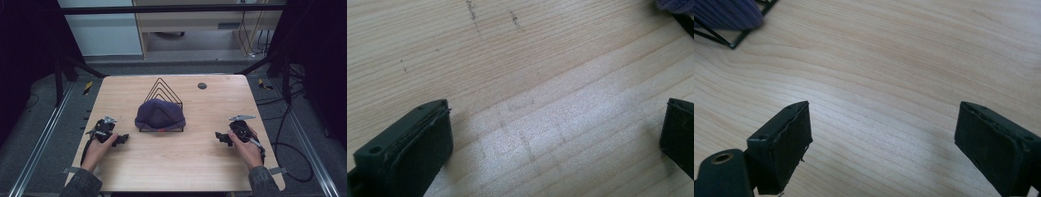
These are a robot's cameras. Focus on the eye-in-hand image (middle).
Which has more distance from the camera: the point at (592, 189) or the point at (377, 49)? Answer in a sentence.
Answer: Of the point at (377, 49) and the point at (592, 189), the more distant from the viewpoint is the point at (377, 49).
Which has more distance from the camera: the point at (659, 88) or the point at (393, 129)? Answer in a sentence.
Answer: Of the point at (393, 129) and the point at (659, 88), the more distant from the viewpoint is the point at (659, 88).
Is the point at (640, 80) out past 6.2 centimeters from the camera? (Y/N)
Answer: Y.
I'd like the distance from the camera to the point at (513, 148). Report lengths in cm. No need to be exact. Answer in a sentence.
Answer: The point at (513, 148) has a depth from the camera of 10 centimeters.
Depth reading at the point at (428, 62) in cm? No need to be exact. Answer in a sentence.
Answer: The point at (428, 62) sits 12 centimeters from the camera.
